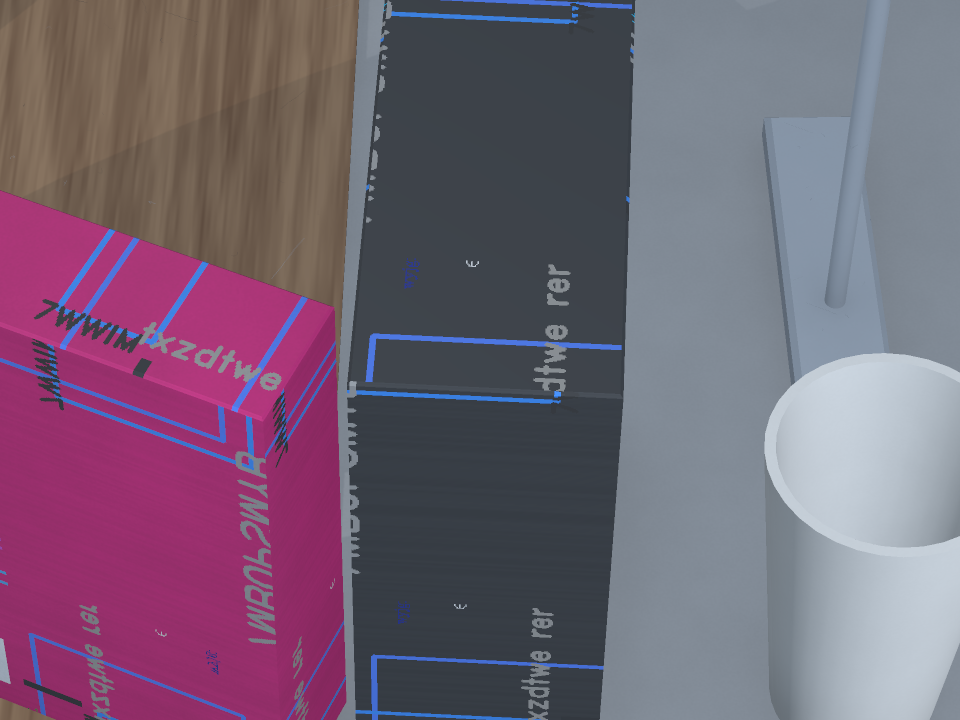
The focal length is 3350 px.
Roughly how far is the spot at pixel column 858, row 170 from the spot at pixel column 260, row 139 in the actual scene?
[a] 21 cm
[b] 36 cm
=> a
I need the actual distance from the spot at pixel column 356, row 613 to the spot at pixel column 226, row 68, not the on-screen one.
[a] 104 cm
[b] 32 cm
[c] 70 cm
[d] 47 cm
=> b
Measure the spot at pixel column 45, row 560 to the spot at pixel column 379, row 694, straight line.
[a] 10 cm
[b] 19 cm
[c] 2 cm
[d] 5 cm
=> a
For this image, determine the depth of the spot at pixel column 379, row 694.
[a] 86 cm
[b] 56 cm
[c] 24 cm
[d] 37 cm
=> a
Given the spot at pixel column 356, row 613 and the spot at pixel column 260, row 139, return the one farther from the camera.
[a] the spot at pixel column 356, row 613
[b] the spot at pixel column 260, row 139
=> b
